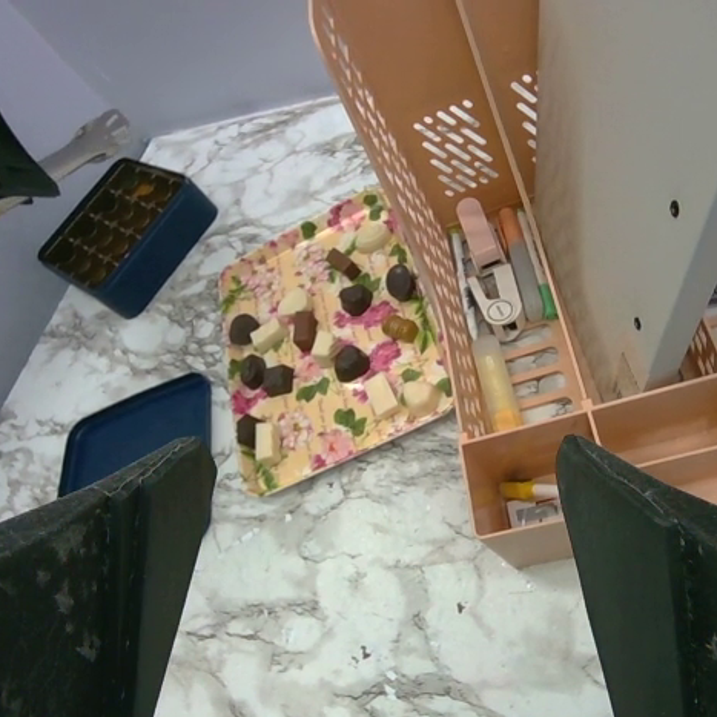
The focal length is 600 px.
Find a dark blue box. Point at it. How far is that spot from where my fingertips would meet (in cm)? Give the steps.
Where the fingertips would meet: pixel (381, 452), depth ≈ 14.9 cm
Dark blue box: pixel (125, 231), depth ≈ 75.0 cm
Forward = object depth − fingertip depth = 75.0 − 14.9 = 60.1 cm
Right of the fingertips ≈ -34.6 cm
Down from the fingertips ≈ -19.7 cm
Distance = √(forward² + right² + down²) = √(60.1² + (-34.6)² + (-19.7)²) = 72.1 cm
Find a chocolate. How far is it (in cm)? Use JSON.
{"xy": [352, 363], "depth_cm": 54.0}
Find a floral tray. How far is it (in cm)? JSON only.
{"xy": [317, 438], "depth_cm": 53.6}
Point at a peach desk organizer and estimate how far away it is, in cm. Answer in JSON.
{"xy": [647, 415], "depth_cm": 37.2}
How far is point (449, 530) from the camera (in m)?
0.45
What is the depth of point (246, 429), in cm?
54.6
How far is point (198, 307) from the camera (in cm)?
69.4
